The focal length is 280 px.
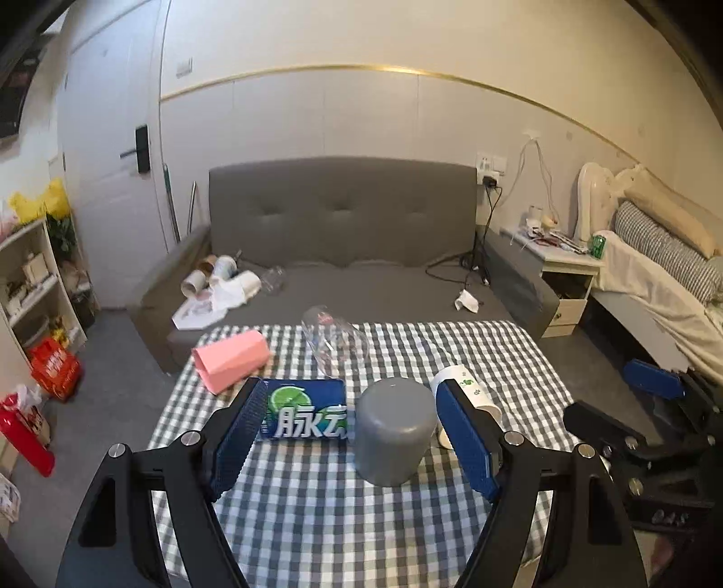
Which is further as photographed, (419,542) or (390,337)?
(390,337)

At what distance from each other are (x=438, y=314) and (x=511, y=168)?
2.941 feet

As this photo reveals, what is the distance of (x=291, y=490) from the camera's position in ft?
0.761

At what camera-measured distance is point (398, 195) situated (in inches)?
41.16

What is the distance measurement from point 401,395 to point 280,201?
40.20 inches

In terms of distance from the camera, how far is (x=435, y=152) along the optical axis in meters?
1.048

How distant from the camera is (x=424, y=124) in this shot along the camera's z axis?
3.207 feet

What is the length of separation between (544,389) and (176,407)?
524 mm

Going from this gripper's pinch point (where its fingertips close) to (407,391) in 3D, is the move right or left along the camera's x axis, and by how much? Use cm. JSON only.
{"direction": "right", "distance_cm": 4.7}

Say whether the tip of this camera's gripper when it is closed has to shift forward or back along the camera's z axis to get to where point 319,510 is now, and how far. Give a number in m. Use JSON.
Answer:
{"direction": "forward", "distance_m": 0.085}

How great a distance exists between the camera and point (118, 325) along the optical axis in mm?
1278

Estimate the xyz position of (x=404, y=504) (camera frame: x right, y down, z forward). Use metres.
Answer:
(0.052, 0.189, 0.220)

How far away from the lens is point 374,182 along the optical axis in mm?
1024

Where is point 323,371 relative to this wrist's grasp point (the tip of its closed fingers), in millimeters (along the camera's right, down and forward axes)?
(-38, 49, 246)

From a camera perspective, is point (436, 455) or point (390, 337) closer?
point (436, 455)

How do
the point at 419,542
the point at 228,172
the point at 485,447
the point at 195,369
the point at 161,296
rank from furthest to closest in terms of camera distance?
1. the point at 228,172
2. the point at 161,296
3. the point at 195,369
4. the point at 419,542
5. the point at 485,447

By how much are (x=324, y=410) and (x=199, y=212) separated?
50.03 inches

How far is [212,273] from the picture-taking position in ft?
3.204

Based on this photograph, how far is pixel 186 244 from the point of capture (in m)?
0.984

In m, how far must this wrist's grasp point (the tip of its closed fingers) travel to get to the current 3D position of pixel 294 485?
0.187

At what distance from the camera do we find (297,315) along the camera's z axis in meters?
0.847

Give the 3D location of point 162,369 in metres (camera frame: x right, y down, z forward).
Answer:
(-0.687, 0.215, 0.830)

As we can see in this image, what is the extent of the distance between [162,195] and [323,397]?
4.560 feet

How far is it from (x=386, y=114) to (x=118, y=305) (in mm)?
1945

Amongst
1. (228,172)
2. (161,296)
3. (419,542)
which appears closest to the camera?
(419,542)

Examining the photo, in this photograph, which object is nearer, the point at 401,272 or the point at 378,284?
the point at 378,284

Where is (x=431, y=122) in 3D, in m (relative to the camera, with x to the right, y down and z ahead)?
(0.347, -0.812, 0.972)
